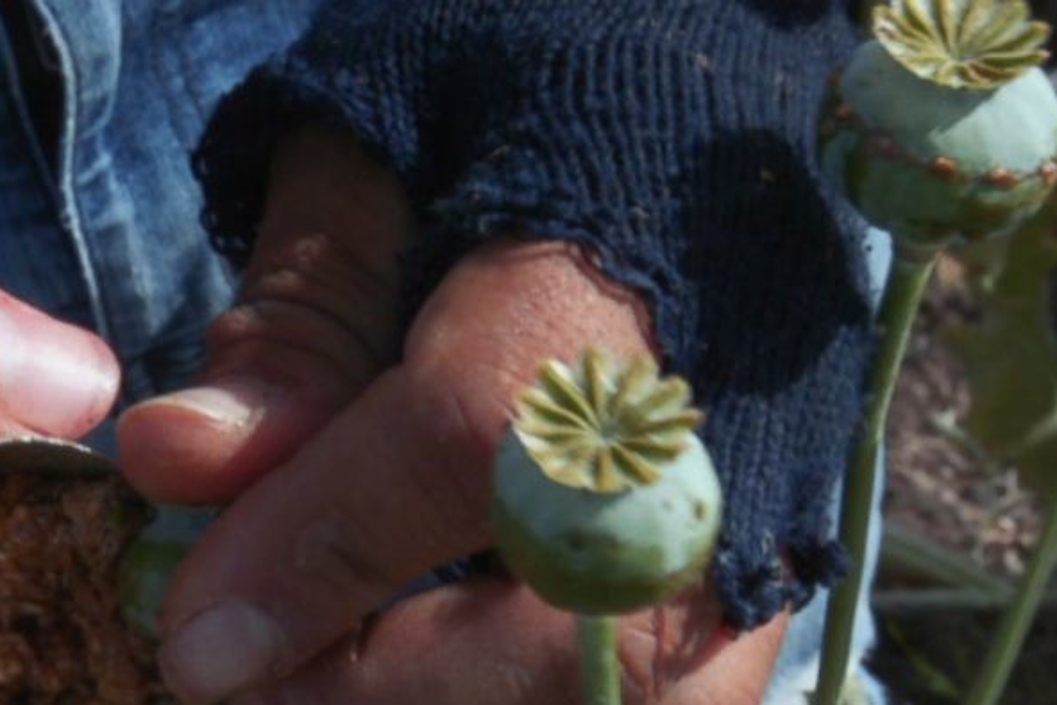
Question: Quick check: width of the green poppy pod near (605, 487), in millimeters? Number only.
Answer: 33

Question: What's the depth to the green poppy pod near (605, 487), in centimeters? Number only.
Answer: 55.1

